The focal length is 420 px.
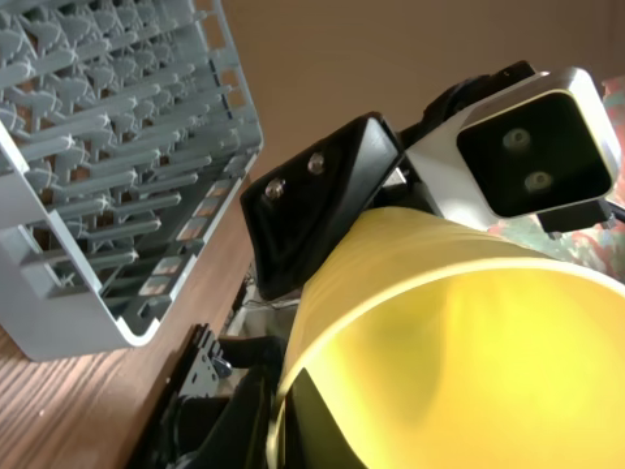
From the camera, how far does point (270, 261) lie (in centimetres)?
14.1

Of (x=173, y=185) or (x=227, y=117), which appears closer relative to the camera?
(x=173, y=185)

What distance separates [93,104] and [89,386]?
0.290 m

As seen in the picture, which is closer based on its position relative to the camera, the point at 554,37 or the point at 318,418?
the point at 318,418

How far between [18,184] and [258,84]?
612mm

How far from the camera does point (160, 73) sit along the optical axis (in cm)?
54.5

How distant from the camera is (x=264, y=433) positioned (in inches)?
2.88

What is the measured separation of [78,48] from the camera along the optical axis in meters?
0.404

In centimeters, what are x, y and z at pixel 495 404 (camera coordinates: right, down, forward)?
(5.3, 5.0, 12.7)

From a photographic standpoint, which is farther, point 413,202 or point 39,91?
point 39,91

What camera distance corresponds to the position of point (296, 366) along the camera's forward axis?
0.079 metres

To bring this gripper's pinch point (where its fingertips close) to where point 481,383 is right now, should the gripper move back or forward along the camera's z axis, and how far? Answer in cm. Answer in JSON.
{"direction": "forward", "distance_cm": 3.8}

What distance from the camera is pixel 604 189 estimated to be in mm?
155

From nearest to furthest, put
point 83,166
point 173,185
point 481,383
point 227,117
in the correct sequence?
point 481,383
point 83,166
point 173,185
point 227,117

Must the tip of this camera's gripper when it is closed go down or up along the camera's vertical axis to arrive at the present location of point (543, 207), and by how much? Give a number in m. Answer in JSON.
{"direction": "up", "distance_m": 0.044}

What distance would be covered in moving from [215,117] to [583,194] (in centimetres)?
61.5

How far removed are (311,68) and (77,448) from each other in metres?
0.680

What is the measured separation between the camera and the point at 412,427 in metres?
0.132

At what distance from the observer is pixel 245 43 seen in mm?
764

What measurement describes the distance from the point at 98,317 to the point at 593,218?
0.303m

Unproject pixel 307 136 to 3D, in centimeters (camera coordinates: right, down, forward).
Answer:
(-1.1, -19.3, 83.2)

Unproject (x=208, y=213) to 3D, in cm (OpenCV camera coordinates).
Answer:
(-12.8, -2.6, 51.3)

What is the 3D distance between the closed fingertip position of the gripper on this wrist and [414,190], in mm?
116

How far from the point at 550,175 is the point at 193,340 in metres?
0.518

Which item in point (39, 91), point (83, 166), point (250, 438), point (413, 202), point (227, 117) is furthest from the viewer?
point (227, 117)

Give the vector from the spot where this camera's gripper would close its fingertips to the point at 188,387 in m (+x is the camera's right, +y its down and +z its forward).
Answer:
(-0.146, 0.155, 0.415)

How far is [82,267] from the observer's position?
27.9cm
